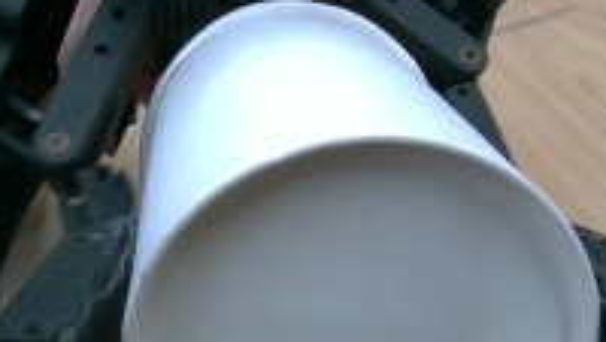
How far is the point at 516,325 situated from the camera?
0.254 ft

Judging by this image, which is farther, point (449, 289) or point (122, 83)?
point (122, 83)

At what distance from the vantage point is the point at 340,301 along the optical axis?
0.07 m

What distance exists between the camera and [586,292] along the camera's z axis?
76 millimetres

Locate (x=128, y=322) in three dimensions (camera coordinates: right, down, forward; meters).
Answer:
(-0.019, 0.017, 0.071)

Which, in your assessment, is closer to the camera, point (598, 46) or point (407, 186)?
point (407, 186)

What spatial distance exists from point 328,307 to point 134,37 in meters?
0.10

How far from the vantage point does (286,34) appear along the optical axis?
0.11 meters

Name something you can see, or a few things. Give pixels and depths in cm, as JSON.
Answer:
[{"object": "cup", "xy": [346, 322], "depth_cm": 7.6}]

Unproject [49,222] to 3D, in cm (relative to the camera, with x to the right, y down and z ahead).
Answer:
(-15.7, 3.2, 39.9)

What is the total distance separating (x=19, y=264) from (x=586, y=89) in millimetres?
338

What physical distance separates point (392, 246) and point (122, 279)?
0.112 feet

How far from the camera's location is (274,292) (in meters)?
0.07

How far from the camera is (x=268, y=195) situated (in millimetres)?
71

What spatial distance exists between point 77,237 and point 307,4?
0.223 feet

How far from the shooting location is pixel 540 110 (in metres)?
0.38

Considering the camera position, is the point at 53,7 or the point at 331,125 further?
the point at 53,7

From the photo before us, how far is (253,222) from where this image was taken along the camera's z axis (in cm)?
7.2
